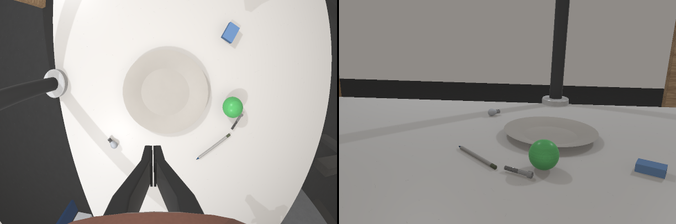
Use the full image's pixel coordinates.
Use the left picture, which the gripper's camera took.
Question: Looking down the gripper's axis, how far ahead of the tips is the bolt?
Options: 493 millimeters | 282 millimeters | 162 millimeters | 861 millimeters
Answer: 282 millimeters

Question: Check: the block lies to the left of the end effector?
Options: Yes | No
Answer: No

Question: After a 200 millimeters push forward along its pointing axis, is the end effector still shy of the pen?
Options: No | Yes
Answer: Yes

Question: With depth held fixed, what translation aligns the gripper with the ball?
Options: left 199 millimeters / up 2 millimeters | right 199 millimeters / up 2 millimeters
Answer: right 199 millimeters / up 2 millimeters

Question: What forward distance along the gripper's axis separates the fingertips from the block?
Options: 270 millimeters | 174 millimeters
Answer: 270 millimeters

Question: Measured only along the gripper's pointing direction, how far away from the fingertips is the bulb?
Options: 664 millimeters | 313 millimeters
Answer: 313 millimeters

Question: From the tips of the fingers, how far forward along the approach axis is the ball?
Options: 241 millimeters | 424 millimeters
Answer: 241 millimeters

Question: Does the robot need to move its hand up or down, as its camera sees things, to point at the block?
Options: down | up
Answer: up

